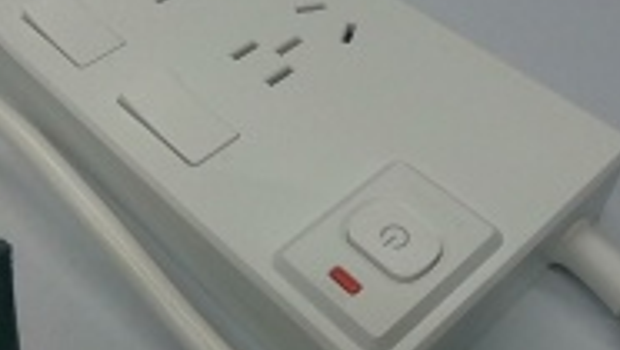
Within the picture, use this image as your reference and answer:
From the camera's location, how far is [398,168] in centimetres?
15.7

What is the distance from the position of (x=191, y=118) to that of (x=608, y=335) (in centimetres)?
10.5

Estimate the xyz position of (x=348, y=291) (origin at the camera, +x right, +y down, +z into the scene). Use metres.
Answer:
(0.007, 0.022, 0.137)

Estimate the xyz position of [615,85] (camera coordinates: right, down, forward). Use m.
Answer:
(0.087, -0.025, 0.214)

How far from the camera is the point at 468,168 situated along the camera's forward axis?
15.9cm

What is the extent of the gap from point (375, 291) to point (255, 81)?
6.4 cm

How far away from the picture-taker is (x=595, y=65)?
0.219 m

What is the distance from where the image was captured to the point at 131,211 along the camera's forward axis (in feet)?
0.573

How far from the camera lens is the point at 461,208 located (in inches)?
5.91

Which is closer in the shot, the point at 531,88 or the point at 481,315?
the point at 481,315

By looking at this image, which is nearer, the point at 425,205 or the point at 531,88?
the point at 425,205

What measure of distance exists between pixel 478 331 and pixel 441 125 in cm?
4.7

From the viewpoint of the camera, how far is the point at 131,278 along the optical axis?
156 millimetres

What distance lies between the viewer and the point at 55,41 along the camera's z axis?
0.184 meters

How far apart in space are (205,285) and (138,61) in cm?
5.9

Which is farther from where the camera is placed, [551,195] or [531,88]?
[531,88]

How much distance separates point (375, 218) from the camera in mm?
147

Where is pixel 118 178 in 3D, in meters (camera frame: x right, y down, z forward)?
(-0.045, 0.001, 0.170)

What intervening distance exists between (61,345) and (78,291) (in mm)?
14

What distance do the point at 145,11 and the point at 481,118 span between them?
9.1 centimetres

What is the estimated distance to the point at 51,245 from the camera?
17.4 centimetres
